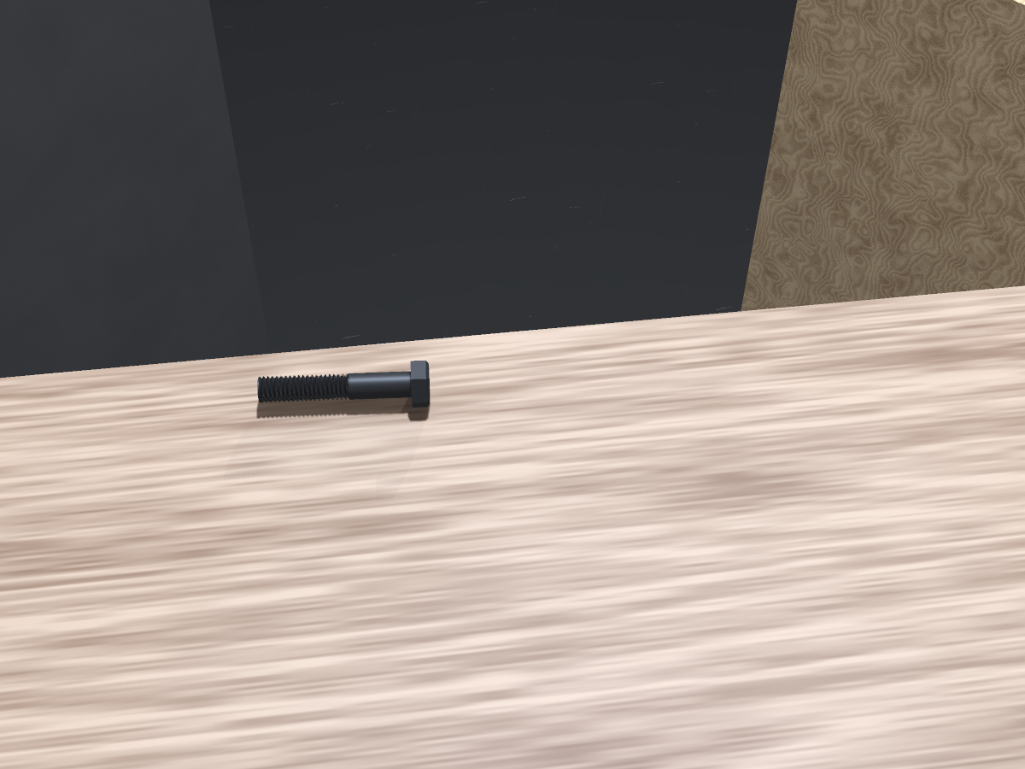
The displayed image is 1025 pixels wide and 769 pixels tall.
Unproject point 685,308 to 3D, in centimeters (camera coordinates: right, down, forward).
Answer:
(26.0, -11.4, 215.5)

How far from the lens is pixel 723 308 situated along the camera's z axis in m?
2.16

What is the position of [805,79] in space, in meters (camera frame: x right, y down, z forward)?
(0.174, -0.181, 0.850)

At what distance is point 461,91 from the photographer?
8.220 ft

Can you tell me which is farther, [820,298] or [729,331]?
[820,298]

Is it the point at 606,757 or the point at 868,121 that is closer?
the point at 606,757

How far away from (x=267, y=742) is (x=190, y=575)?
0.113ft

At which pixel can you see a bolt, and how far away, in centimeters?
(351, 386), 25.9 centimeters

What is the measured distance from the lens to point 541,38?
2.61 meters

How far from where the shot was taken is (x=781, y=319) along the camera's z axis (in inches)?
11.01

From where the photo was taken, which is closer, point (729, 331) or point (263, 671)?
point (263, 671)

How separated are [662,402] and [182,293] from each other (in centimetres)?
76.5

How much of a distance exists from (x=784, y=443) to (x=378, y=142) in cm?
221.0

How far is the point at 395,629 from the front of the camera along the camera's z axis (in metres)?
0.23

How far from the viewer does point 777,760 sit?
0.713 ft

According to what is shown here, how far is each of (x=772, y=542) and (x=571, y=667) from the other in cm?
4.3

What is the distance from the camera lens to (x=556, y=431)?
0.26m

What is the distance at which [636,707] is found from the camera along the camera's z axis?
223 mm
